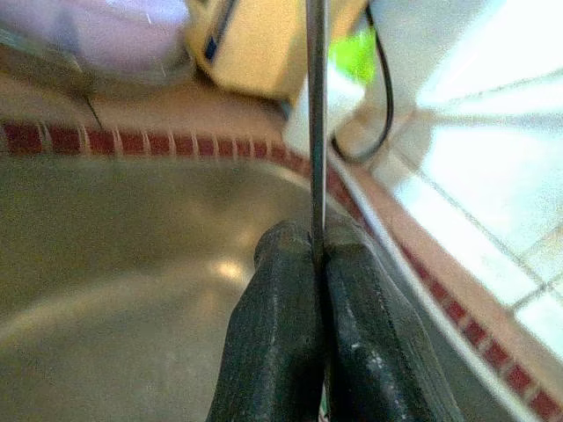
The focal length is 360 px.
Give me the depth of the surface at [6, 26]. Looks like 7.4 in.
Depth of the surface at [163, 59] from the viewer? Its depth is about 9.5 in.
I need to know which is nearer the camera, the surface at [198, 283] or the surface at [145, 59]. Pretty sure it's the surface at [145, 59].
Taking depth into account, what's the distance between the surface at [198, 283] and the surface at [268, 52]? Somewhere around 8.9 in.
